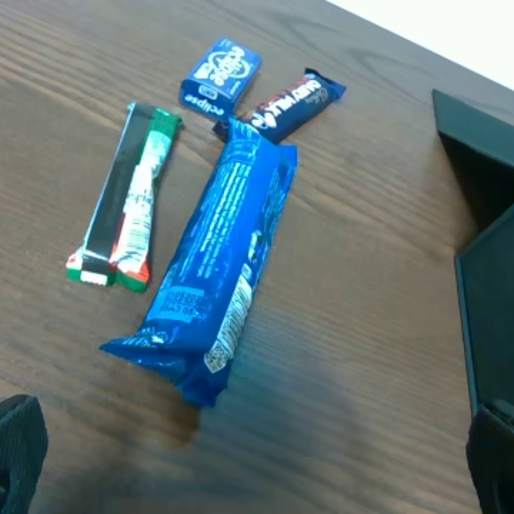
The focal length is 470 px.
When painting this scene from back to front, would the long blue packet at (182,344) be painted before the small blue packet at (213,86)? no
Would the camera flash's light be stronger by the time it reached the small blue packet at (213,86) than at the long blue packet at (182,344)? no
